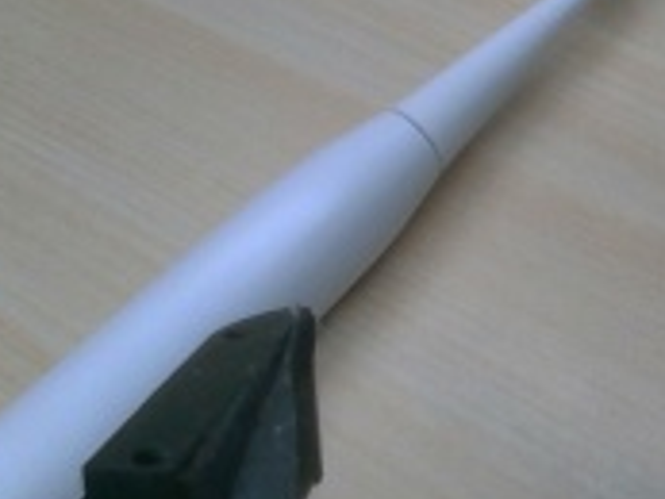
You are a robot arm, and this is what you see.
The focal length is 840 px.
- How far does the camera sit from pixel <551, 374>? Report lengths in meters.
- Approx. 0.145 m.
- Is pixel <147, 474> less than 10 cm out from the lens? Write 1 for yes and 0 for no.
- 1
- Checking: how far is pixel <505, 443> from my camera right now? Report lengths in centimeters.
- Approx. 14.0 cm.
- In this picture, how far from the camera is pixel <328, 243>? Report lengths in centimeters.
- Approx. 15.7 cm.
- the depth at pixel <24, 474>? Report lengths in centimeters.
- Approx. 11.7 cm.
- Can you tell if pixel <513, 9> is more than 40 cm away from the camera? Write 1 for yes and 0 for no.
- 0
